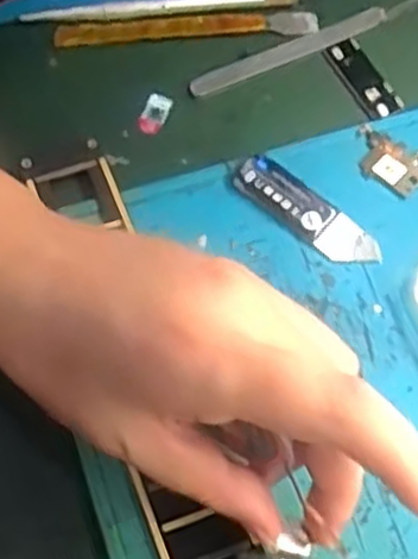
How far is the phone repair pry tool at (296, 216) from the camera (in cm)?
32.6
